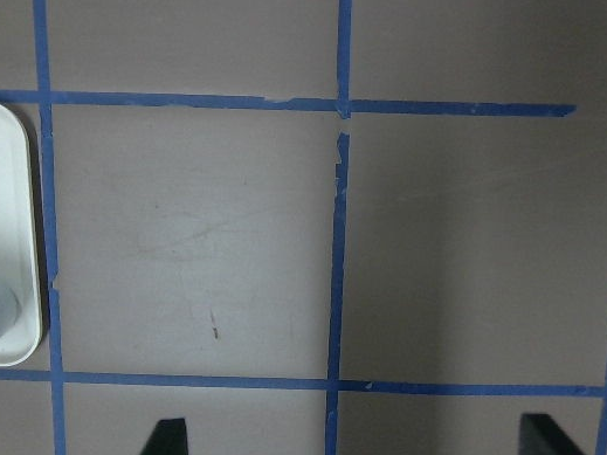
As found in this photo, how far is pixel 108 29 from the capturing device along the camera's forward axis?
1.404 feet

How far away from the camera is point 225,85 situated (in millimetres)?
433

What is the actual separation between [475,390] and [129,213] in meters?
0.332

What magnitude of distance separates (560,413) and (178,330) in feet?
1.122

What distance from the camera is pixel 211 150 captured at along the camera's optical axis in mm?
441

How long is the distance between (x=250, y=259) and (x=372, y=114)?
15.5 cm

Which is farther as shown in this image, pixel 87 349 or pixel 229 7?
pixel 87 349

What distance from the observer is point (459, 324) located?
461mm

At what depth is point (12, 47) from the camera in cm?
43.1

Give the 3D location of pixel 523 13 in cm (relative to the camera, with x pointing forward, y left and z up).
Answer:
(42.1, -17.1, 16.6)

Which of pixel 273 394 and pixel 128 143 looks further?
pixel 273 394

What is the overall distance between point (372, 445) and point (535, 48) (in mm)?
359

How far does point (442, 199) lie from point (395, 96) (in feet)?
0.301

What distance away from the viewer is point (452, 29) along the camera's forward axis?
42.4 cm

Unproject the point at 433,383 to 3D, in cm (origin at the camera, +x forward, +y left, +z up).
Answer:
(47.0, -11.3, -13.5)

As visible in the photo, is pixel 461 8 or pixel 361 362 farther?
pixel 361 362

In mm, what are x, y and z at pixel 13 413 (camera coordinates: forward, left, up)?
(479, 257, -165)

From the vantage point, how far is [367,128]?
437 mm

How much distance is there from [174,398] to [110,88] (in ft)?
0.876

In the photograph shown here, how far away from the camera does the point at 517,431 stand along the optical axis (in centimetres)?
47.6

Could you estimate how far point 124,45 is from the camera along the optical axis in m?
0.430
